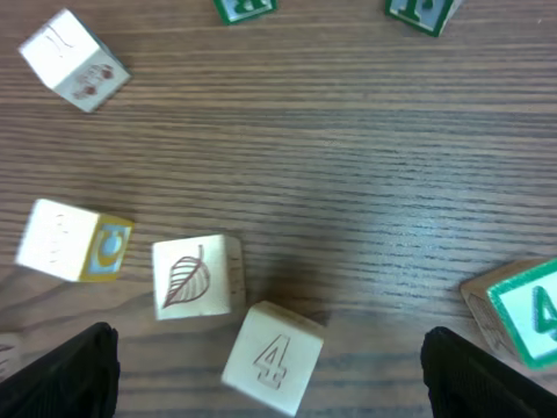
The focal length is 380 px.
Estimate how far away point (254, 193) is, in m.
0.179
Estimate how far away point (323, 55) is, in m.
0.186
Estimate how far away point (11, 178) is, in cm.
20.0
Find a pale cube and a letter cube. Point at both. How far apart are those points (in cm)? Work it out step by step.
Pale cube: pixel (199, 265), depth ≈ 14.5 cm
Letter cube: pixel (76, 238), depth ≈ 15.5 cm
Difference in the image plane ≈ 5.4 cm
Depth difference = 15.5 - 14.5 = 1.0 cm
Straight-line distance = sqrt(difference in the image plane^2 + depth difference^2) = sqrt(5.4^2 + 1.0^2) = 5.5 cm
